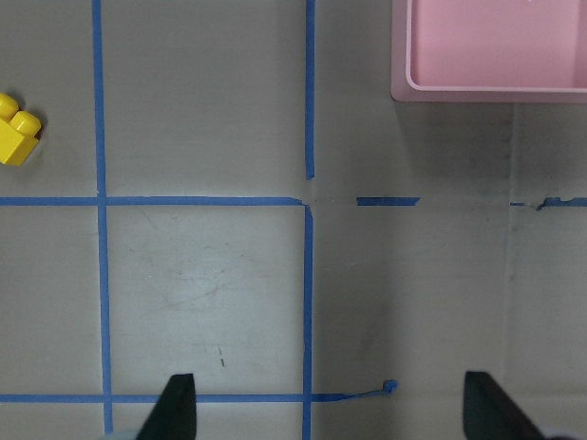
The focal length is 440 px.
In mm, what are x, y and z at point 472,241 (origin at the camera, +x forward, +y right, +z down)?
(520, 212, 25)

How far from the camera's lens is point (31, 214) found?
0.514m

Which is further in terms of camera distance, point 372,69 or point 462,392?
point 462,392

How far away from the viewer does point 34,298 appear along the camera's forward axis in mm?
522

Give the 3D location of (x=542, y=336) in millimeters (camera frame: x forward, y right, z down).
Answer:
(530, 302, 141)

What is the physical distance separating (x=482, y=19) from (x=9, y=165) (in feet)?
1.850

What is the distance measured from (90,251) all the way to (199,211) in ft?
0.447

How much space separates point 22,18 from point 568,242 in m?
0.681

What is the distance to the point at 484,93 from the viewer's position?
426 millimetres

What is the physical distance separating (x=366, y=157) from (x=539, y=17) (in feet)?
0.823

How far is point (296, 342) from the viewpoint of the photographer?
529 mm

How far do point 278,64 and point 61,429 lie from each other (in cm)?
50.8

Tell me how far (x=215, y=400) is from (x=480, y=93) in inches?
17.84

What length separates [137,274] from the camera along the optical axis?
0.520 m

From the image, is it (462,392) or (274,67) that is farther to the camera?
(462,392)

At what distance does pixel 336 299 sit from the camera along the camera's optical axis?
524mm

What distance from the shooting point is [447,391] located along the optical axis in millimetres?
535

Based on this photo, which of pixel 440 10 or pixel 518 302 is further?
pixel 518 302

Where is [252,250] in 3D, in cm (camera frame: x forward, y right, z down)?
(51.9, -4.9, 3.6)

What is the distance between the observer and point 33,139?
0.496 m

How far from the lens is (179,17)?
49.5 centimetres
